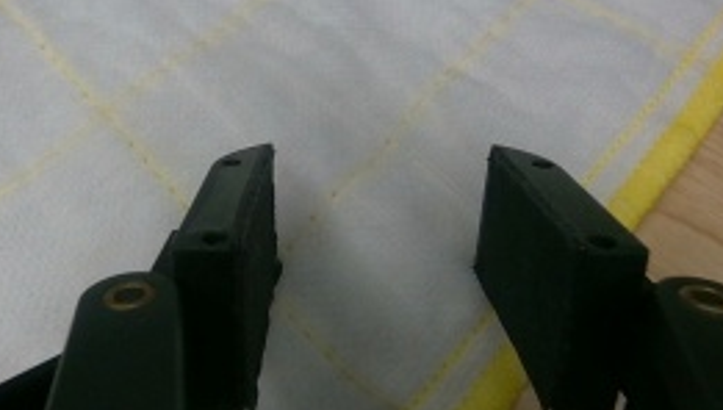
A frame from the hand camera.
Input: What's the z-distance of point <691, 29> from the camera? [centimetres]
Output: 14cm
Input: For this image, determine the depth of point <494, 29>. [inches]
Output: 5in
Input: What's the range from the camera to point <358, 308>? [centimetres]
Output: 11cm
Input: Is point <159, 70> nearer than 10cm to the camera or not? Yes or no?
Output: no
